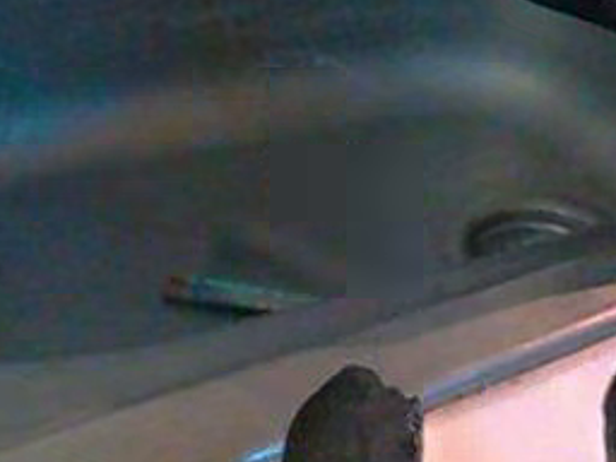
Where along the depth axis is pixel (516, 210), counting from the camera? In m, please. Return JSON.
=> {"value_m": 0.508}
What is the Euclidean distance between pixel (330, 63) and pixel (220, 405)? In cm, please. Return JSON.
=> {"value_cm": 42.4}
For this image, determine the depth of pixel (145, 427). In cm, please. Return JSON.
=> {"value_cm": 14.1}
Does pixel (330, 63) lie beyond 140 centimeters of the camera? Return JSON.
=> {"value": false}
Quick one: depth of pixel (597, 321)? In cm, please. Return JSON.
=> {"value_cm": 16.1}
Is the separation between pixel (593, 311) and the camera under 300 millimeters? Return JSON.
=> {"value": true}
